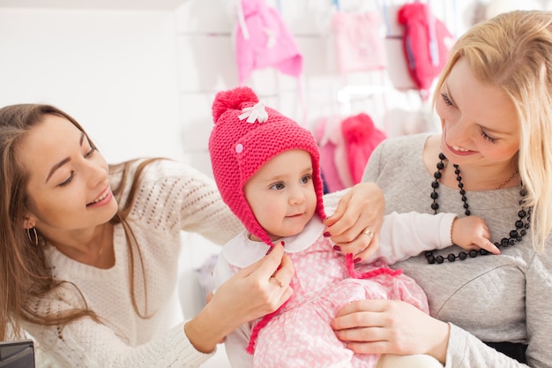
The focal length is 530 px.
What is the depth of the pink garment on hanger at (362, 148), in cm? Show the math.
Endpoints: (347, 117), (359, 182)
True size ≈ 34.4 cm
Size in the image = √((359 − 347)² + (182 − 117)²) = 66 px
Depth = focal length × true size ÷ size in the image = 530 × 34.4 ÷ 66 = 276.2 cm
